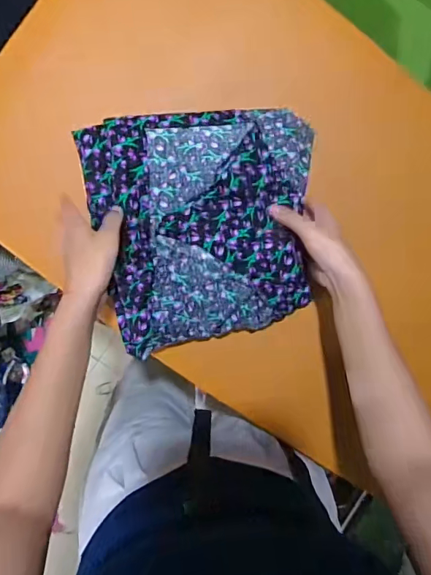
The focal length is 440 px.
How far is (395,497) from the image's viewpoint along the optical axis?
38.4 centimetres

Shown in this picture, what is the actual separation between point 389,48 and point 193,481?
1071 mm

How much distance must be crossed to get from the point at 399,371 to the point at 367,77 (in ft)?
1.592

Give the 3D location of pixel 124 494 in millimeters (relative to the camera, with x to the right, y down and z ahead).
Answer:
(-103, 234, 503)

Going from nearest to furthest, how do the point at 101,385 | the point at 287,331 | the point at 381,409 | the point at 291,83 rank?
the point at 381,409, the point at 291,83, the point at 287,331, the point at 101,385

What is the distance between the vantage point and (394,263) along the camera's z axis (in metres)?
0.750

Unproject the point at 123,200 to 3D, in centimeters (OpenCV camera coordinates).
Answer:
(-10.3, -9.7, 49.5)

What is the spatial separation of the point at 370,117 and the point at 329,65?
107 mm

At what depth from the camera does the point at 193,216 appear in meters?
0.507

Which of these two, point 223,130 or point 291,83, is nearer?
point 223,130

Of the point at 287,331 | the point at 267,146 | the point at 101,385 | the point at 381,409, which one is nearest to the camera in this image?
the point at 381,409

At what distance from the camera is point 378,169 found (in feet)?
2.393

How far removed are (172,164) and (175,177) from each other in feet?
0.047

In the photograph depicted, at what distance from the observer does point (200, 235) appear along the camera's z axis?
1.664ft

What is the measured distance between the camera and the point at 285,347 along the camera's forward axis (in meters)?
0.881

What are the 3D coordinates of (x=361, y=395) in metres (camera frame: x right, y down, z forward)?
(0.146, 0.108, 0.445)

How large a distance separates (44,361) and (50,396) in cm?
3.2

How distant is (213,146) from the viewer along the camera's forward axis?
0.512 m

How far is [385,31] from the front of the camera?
1042mm

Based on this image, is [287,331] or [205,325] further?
[287,331]

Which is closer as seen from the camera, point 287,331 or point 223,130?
point 223,130

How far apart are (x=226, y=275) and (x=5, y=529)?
298mm

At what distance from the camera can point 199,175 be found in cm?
50.9
